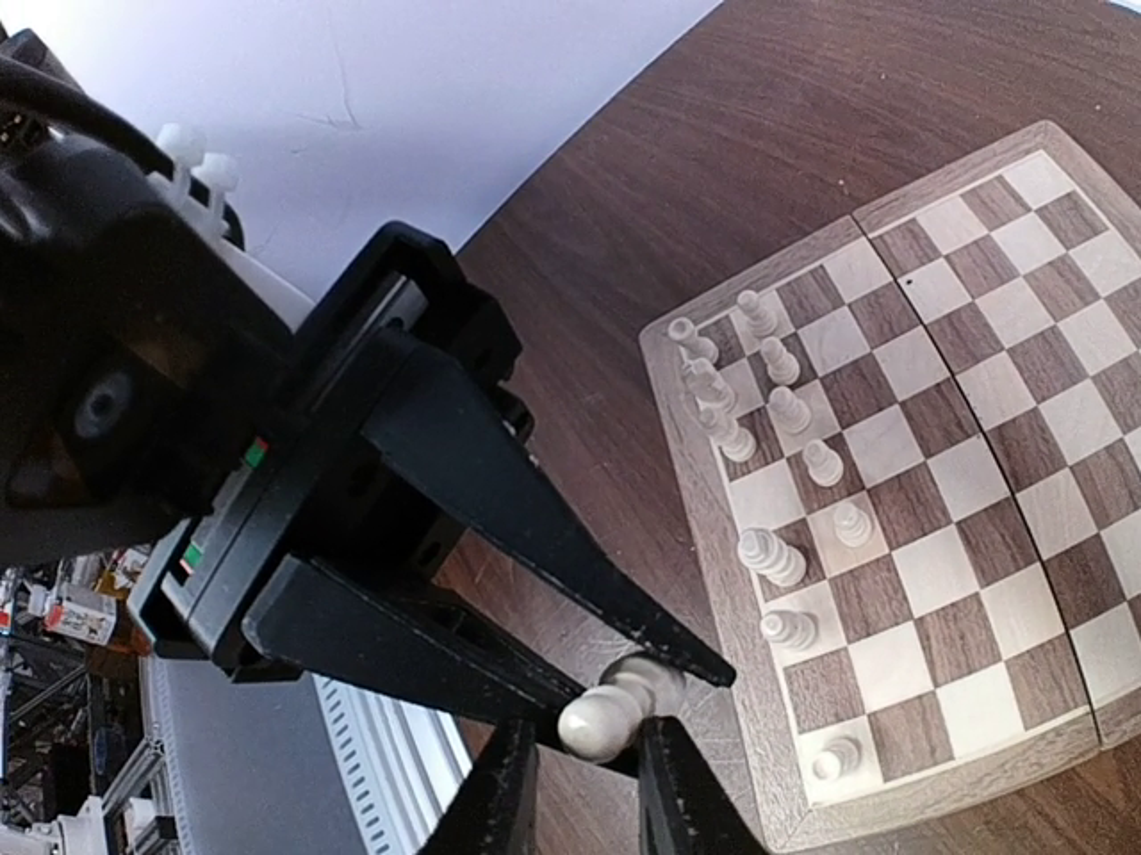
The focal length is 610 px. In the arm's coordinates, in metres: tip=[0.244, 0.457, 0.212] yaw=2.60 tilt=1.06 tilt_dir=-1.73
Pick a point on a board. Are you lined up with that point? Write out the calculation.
Board: at (960, 319)
Going straight down, the gripper lands at: (589, 746)
Error right in the picture ~ 0.103 m
Error up in the picture ~ 0.163 m
Picture right, in the arm's axes = (cos(yaw), sin(yaw)) = (cos(2.60), sin(2.60)) = (-0.857, 0.516)
Picture up, in the arm's axes = (-sin(yaw), cos(yaw)) = (-0.516, -0.857)
Move = error right * picture right + error up * picture up = 0.103 * (-0.857, 0.516) + 0.163 * (-0.516, -0.857) = (-0.172, -0.087) m
Target = tip + move = (0.244, 0.457) + (-0.172, -0.087) = (0.072, 0.370) m
Length of the move = sqrt((-0.172)**2 + (-0.087)**2) = 0.193 m
Lined up (within 0.02 m)? 0.193 >= 0.02, so no
